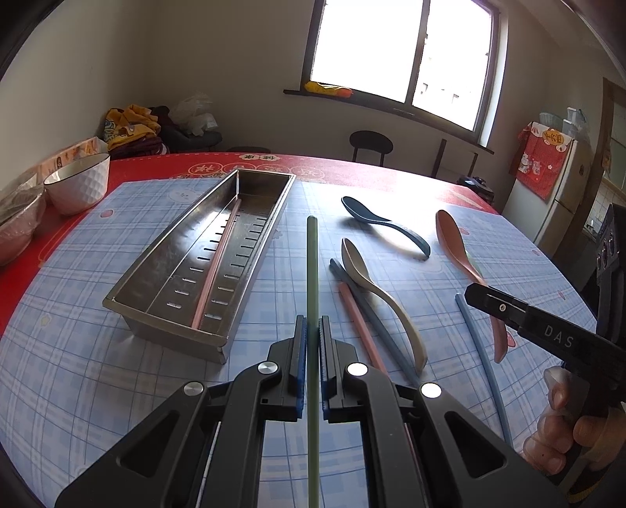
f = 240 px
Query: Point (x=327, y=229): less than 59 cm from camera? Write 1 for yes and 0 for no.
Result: 1
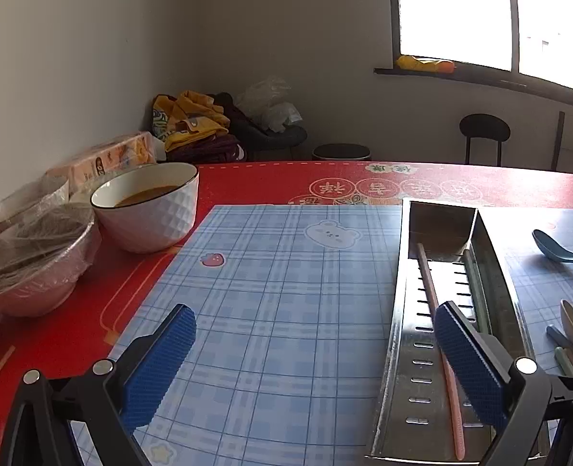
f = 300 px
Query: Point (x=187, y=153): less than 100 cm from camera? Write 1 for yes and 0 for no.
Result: 1
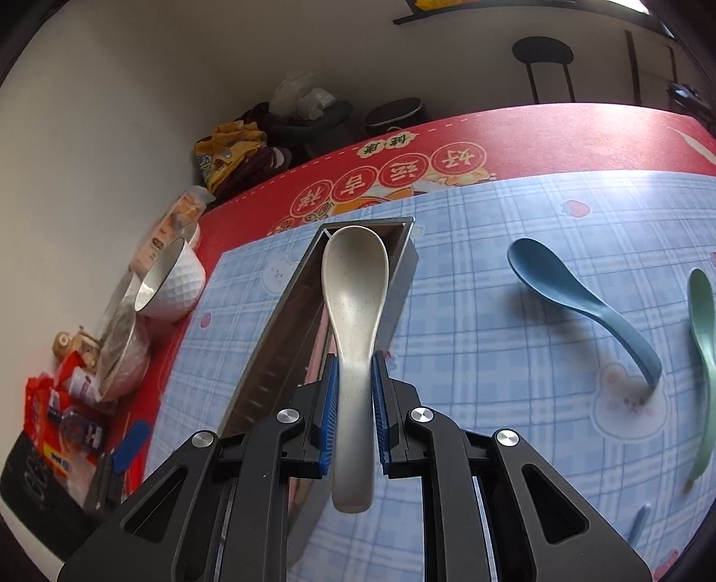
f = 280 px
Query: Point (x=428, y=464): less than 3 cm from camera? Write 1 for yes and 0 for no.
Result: 0
